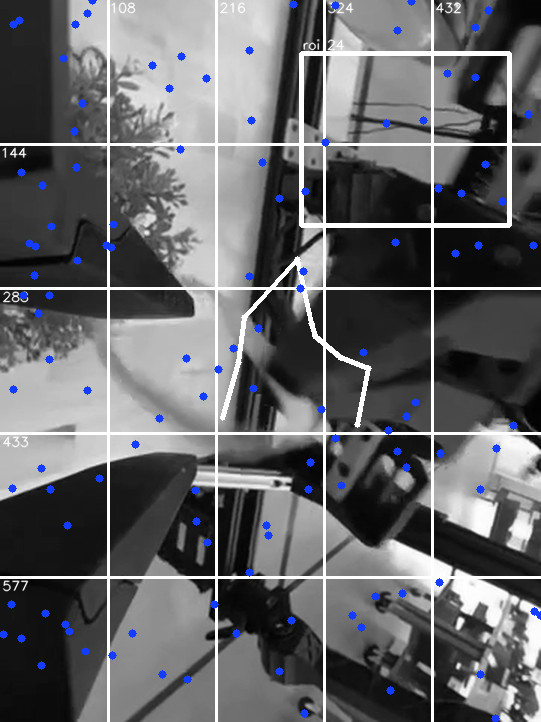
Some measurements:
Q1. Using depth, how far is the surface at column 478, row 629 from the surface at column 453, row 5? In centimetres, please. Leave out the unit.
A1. 490

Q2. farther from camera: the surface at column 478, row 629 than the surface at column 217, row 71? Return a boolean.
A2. True

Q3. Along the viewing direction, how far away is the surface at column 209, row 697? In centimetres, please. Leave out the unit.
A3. 253

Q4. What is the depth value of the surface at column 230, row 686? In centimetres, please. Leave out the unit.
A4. 270

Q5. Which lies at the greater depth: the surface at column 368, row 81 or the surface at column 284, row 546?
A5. surface at column 284, row 546

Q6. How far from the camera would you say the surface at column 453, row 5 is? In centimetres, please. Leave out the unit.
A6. 26

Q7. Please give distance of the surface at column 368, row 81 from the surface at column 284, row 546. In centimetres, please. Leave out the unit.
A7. 250

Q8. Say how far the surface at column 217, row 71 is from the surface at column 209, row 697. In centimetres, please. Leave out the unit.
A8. 287

